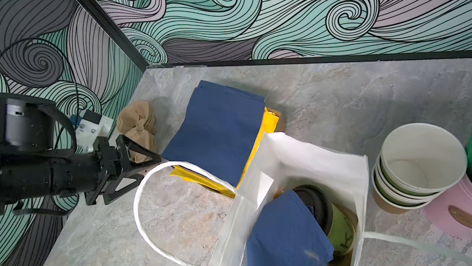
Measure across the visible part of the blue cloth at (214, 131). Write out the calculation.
True span ≈ 19.5 cm
Edges: (201, 167), (232, 88)
Span in pixels = √((232 - 201)² + (167 - 88)²) = 85 px
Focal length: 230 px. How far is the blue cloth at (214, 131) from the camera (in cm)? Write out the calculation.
Distance = focal length × true span / span in pixels = 230 × 19.5 / 85 = 52.8 cm
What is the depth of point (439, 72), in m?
0.510
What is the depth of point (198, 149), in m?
0.552
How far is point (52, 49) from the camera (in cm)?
63.4
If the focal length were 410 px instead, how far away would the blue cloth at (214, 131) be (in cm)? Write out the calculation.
Distance = focal length × true span / span in pixels = 410 × 19.5 / 85 = 94.1 cm
